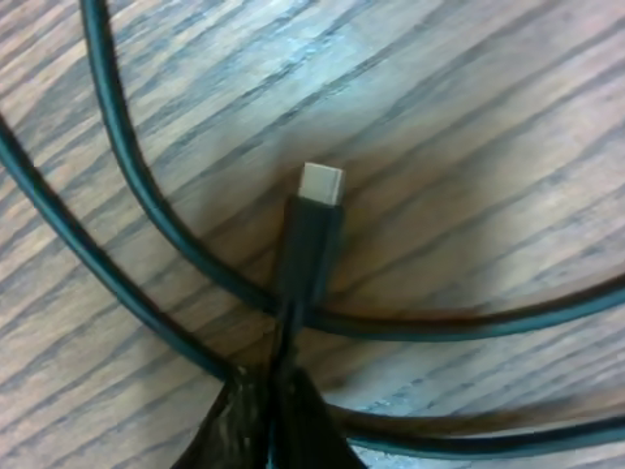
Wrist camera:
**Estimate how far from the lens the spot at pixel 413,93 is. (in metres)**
0.094m or so.

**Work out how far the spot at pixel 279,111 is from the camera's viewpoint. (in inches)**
Close to 3.7in.

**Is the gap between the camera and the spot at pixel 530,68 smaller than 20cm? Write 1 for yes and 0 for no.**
1

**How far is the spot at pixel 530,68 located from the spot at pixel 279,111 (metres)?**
Just about 0.054m.

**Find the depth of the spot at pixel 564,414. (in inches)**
4.1in, roughly.

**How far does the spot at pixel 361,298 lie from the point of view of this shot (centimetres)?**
10.0cm.

